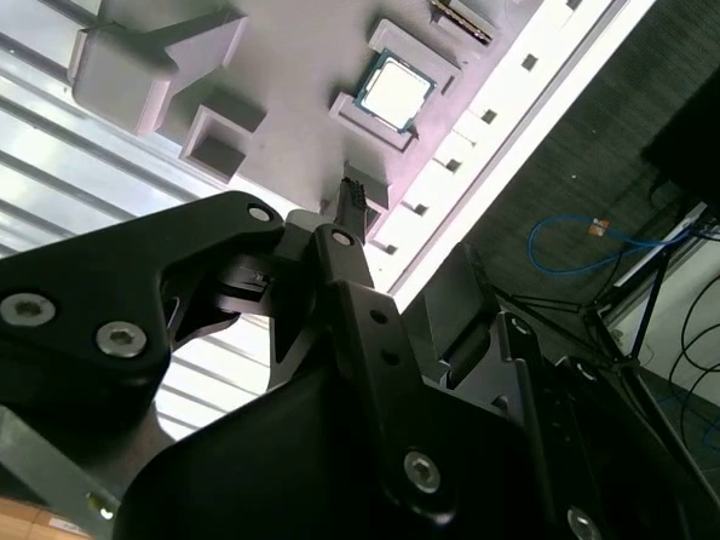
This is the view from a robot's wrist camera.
Between the point at x=275, y=499 and the point at x=546, y=199, what's the distance in centimetres? Just the number.
132.1
What is the distance between the camera and the point at x=581, y=492 in centimetres? Just the number.
7.7
Of the point at x=562, y=139 and the point at x=443, y=298, which sits deeper in the scene?
point at x=562, y=139
